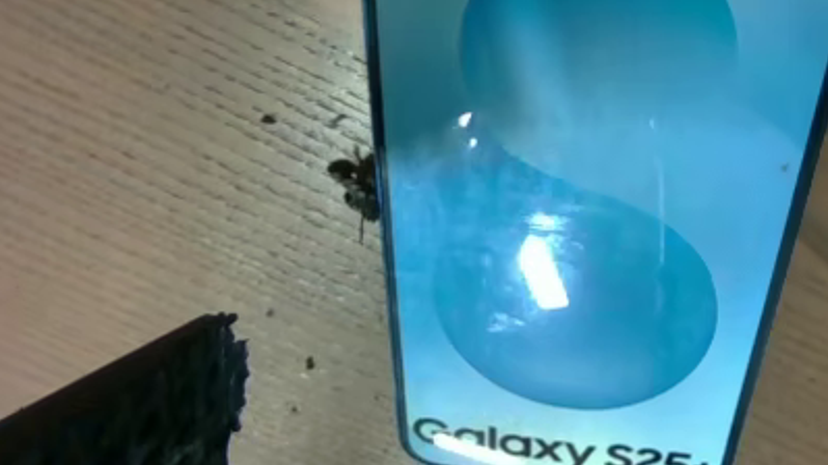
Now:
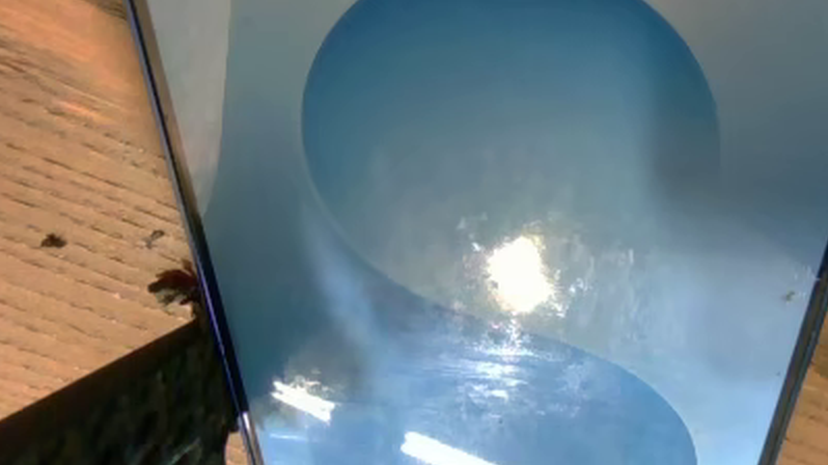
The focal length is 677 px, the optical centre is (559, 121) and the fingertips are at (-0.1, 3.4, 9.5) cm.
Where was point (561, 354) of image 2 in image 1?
[619, 211]
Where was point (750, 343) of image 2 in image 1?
[753, 206]
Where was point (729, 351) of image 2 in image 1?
[737, 213]
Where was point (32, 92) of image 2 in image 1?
[276, 8]
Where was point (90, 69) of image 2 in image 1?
out of view
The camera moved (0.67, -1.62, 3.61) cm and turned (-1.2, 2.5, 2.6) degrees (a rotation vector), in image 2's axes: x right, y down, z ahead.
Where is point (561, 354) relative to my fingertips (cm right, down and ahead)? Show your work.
In image 1: (619, 211)
Lens distortion: small
Corrected for the turn = (619, 211) rotated by (1.2, -2.5, -2.6) degrees = (593, 194)
Parallax in y = 194 - 354 = -160 px
Pixels from centre = 194 - 121 = 73 px
Depth = (focal length * move down - pixels from centre * move ahead) / parallax = (677 * (-1.62) - 73 * 3.61) / (-160) = (-1096.74 - 263.53) / (-160) = -1360.27 / (-160) = 8.5 cm
Right of the camera = (x - centre x) * depth / focal length = (561 - 559) * 8.5 / 677 = 0.0 cm
Down from the camera = (y - centre y) * depth / focal length = (354 - 121) * 8.5 / 677 = 2.9 cm
From the fingertips = (right, down, depth) - fingertips = (0.0, 2.9, 8.5) - (-0.1, 3.4, 9.5) = (0.1, -0.5, -1.0) cm
Between the fingers? yes
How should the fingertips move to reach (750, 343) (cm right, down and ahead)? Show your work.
In image 1: (753, 206)
Lens distortion: small
Corrected for the turn = (753, 206) rotated by (1.2, -2.5, -2.6) degrees = (724, 183)
Parallax in y = 183 - 343 = -160 px
Pixels from centre = 183 - 121 = 62 px
Depth = (focal length * move down - pixels from centre * move ahead) / parallax = (677 * (-1.62) - 62 * 3.61) / (-160) = (-1096.74 - 223.82) / (-160) = -1320.56 / (-160) = 8.3 cm
Right of the camera = (x - centre x) * depth / focal length = (750 - 559) * 8.3 / 677 = 2.3 cm
Down from the camera = (y - centre y) * depth / focal length = (343 - 121) * 8.3 / 677 = 2.7 cm
From the fingertips = (right, down, depth) - fingertips = (2.3, 2.7, 8.3) - (-0.1, 3.4, 9.5) = (2.4, -0.7, -1.2) cm
Between the fingers? maybe
